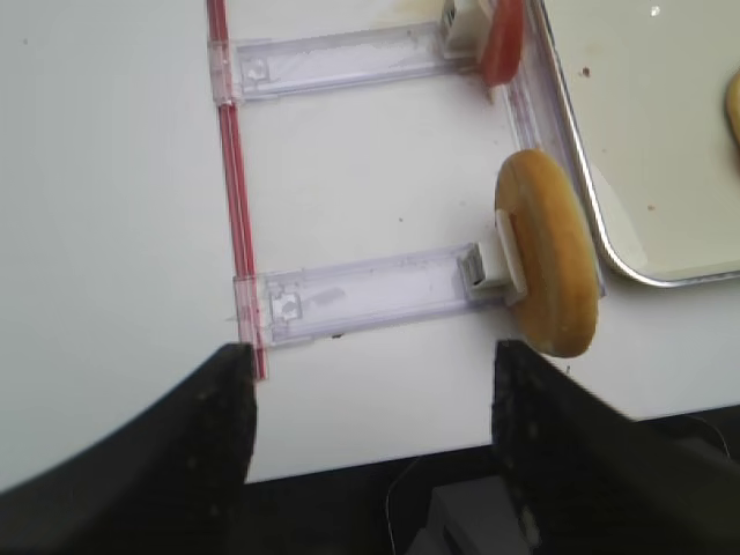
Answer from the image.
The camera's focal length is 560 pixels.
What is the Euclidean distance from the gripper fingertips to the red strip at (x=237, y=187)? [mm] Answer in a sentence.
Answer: Distance is 217 mm.
